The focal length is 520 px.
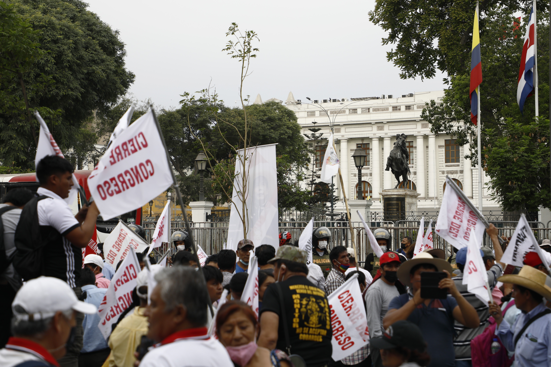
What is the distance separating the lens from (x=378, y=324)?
428 cm

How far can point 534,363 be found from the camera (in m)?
3.30

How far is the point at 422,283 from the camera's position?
11.3 ft

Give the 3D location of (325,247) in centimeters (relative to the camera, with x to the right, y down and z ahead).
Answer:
(82, 105, 858)

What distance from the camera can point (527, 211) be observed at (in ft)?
54.7

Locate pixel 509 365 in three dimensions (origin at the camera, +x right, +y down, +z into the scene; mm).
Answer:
(1674, 1300, 3729)

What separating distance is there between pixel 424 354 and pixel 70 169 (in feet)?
7.77

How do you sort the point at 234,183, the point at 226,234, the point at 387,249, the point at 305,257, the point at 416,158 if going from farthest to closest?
the point at 416,158, the point at 226,234, the point at 234,183, the point at 387,249, the point at 305,257

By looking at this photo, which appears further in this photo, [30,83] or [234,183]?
[30,83]

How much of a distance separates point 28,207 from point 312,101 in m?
36.7

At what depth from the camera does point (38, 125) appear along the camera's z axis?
2111cm

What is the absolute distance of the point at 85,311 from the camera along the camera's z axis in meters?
2.04

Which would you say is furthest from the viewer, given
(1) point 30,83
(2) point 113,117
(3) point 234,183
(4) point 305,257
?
(2) point 113,117

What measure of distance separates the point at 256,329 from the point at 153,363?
115 centimetres

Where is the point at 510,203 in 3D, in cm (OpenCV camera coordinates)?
(695, 60, 1544)

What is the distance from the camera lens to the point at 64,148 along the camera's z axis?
25.0 m

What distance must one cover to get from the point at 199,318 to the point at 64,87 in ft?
77.2

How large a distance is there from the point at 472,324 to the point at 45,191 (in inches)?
115

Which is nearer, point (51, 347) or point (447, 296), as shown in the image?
point (51, 347)

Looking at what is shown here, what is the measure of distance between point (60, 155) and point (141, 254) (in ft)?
8.20

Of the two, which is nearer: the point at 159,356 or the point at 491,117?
the point at 159,356

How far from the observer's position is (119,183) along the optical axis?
128 inches

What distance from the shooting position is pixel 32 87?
15109 mm
